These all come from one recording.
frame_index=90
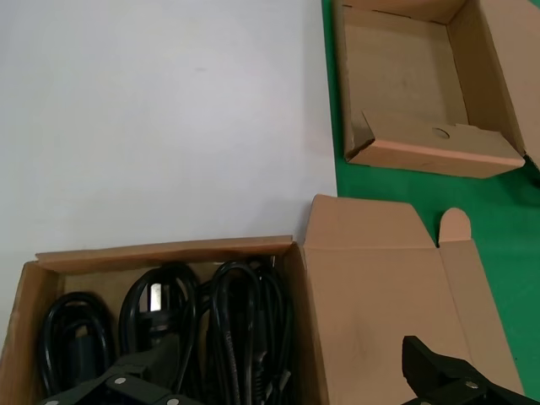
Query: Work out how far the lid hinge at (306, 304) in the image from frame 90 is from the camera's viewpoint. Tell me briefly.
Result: Depth: 23.3 centimeters.
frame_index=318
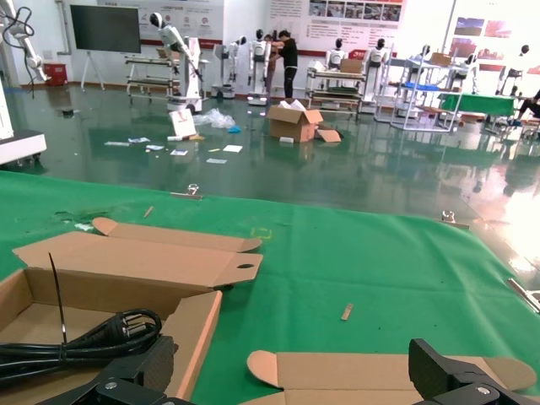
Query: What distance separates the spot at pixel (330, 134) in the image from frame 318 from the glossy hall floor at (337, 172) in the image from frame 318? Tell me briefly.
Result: Estimated: 115.7 centimeters.
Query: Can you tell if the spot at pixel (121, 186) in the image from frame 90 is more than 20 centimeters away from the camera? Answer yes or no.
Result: Yes
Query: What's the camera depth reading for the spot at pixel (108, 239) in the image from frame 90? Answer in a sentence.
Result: The spot at pixel (108, 239) in the image from frame 90 sits about 27.5 centimeters away.
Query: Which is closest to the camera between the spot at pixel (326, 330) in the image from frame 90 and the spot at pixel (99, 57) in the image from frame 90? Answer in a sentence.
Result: The spot at pixel (326, 330) in the image from frame 90 is in front.
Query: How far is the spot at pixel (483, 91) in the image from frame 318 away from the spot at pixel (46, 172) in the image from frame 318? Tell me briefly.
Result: ~578.2 centimeters
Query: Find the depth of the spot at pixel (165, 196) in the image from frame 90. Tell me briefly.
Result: About 29.6 centimeters.
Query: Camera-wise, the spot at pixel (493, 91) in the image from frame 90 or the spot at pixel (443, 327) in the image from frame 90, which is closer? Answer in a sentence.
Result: It looks like the spot at pixel (443, 327) in the image from frame 90 is nearer.
